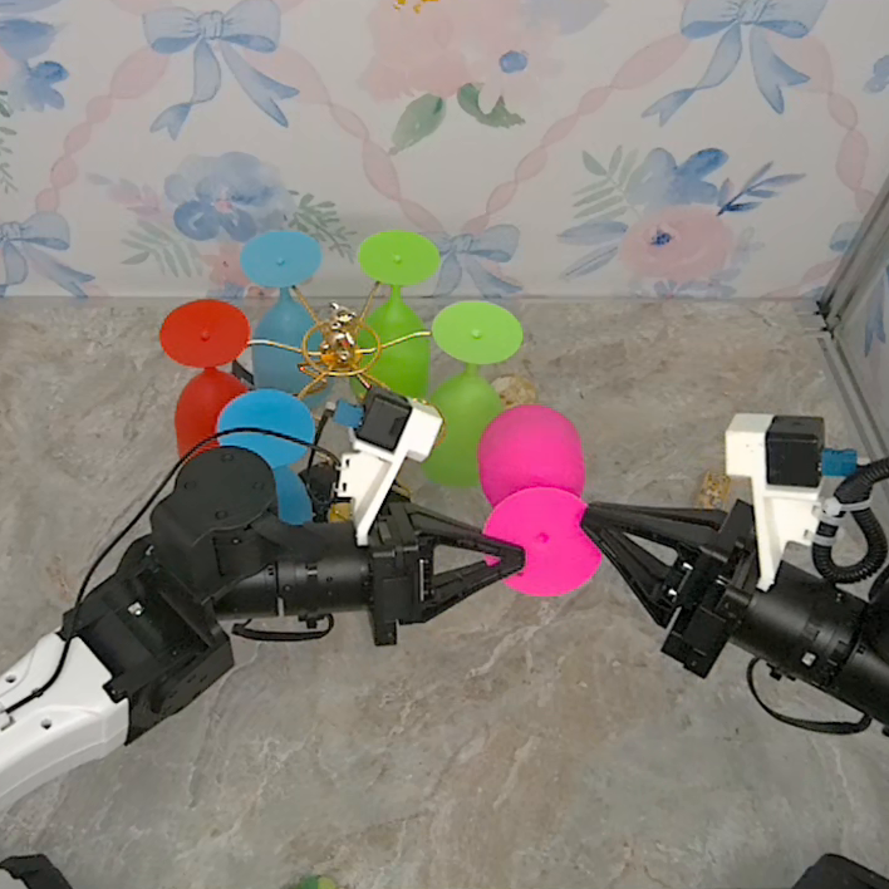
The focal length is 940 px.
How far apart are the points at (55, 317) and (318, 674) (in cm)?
59.7
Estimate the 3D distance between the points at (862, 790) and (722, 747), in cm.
12.3
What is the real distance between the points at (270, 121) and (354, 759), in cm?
68.4
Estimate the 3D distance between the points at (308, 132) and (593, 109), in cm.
32.3
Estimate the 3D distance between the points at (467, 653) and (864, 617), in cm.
48.5
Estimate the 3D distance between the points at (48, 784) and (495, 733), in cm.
50.8
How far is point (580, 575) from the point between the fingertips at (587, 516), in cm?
4.2
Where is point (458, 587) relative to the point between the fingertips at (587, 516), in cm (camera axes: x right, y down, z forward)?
-7.8, 4.7, 1.5
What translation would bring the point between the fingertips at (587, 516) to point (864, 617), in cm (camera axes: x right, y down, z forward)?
12.2, 4.2, -9.2
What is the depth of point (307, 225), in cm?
118.1
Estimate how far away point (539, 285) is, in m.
1.261
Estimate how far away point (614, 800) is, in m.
0.850
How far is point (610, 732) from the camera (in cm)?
88.5
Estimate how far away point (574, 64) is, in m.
1.015
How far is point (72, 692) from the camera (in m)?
0.508
